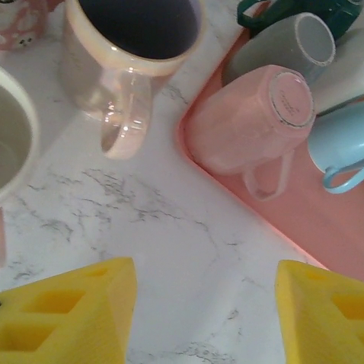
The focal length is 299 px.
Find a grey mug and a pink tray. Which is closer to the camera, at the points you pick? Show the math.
Grey mug: pixel (288, 46), depth ≈ 26.5 cm
Pink tray: pixel (342, 229), depth ≈ 39.8 cm
Compare the depths: 26.5 < 39.8
Closer: grey mug
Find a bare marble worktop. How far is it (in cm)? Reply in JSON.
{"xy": [190, 221], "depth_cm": 30.0}
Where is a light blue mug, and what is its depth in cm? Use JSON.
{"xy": [349, 137], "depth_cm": 34.4}
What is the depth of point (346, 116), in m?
0.352
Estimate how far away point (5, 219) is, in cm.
22.8
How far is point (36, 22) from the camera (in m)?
0.227
